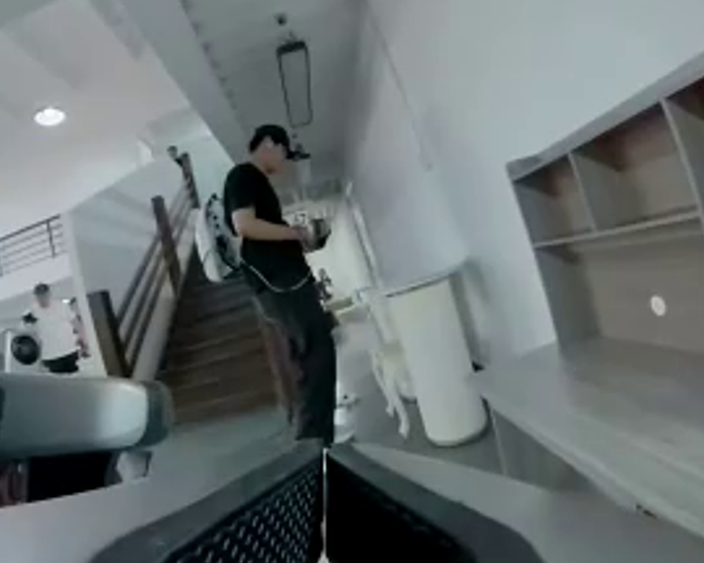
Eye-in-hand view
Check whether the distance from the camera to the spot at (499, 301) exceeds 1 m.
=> yes
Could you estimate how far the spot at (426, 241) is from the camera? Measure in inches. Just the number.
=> 106.8
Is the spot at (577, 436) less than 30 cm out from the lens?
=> no
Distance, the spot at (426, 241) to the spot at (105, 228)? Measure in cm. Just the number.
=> 294.8
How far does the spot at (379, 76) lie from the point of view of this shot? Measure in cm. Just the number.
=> 249.2
